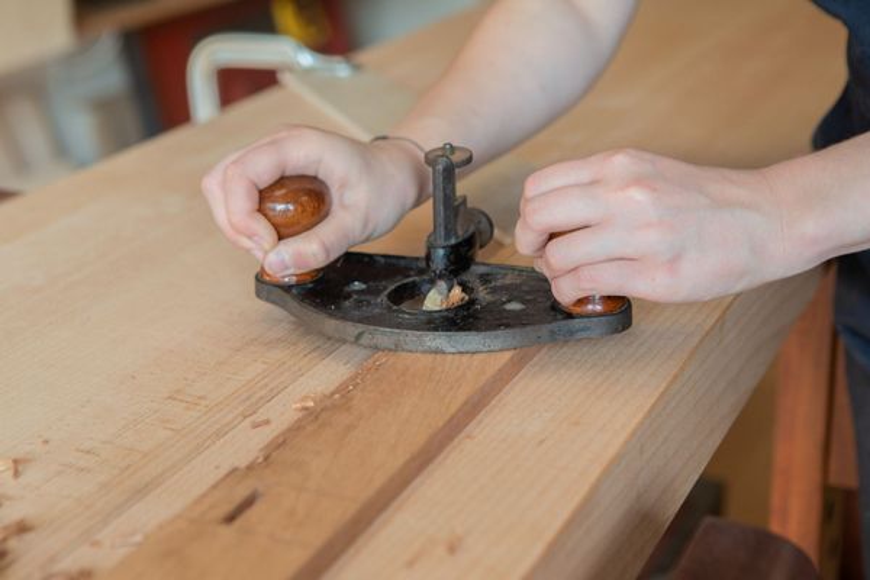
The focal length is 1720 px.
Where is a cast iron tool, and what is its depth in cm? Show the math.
Location: (412, 283)
Endpoints: (261, 210), (630, 324)
Size in the image = sqrt((630 - 261)^2 + (324 - 210)^2) = 386 px
Physical size ≈ 19.3 cm
Depth = focal length * physical size / size in the image = 1720 * 19.3 / 386 = 86.0 cm
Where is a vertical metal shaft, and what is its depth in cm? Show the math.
Location: (444, 202)
Endpoints: (444, 157), (444, 244)
Size in the image = 244 - 157 = 87 px
Physical size ≈ 4.4 cm
Depth = focal length * physical size / size in the image = 1720 * 4.4 / 87 = 87.0 cm
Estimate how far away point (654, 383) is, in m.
0.80
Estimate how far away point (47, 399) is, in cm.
82.0
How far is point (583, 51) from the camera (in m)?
1.01
